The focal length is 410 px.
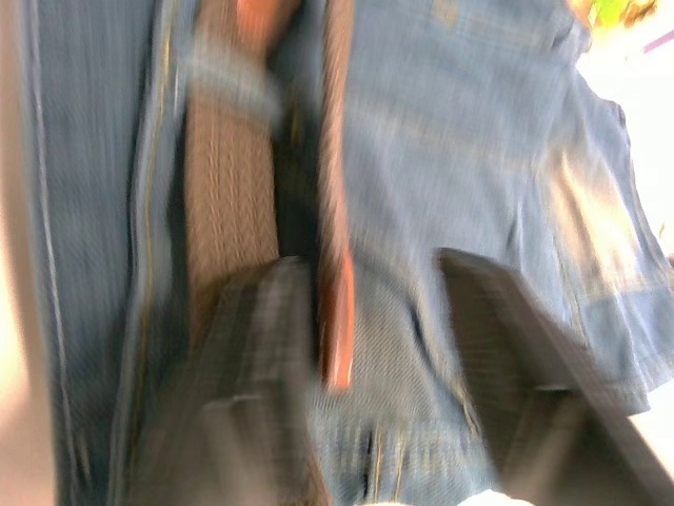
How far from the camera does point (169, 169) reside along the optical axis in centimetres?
9.8

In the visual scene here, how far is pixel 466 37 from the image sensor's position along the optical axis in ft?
0.712

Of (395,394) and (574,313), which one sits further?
(574,313)

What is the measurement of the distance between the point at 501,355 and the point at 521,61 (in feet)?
0.845

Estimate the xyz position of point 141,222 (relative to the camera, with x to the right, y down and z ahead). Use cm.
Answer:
(-4.6, -0.6, 9.7)

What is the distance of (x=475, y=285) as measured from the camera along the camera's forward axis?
0.077 meters

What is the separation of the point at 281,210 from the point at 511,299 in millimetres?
56

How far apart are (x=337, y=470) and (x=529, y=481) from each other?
58mm

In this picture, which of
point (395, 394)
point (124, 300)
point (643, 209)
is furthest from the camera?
point (643, 209)

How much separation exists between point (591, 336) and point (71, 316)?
0.242 meters

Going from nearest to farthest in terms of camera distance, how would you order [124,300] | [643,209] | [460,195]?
1. [124,300]
2. [460,195]
3. [643,209]

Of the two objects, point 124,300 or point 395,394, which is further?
point 395,394

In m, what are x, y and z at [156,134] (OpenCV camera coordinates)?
(-0.044, -0.028, 0.102)

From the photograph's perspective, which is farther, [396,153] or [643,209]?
[643,209]

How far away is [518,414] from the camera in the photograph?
0.063 metres

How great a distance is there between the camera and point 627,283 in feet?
1.048

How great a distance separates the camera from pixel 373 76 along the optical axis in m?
0.156

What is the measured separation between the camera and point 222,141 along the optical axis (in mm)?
96

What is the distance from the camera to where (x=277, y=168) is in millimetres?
104

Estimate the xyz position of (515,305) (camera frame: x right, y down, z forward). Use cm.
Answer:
(3.0, 1.0, 6.9)

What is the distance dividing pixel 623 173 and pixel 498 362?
408mm

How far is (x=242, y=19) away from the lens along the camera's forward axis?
0.354 feet

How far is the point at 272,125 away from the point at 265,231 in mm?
30
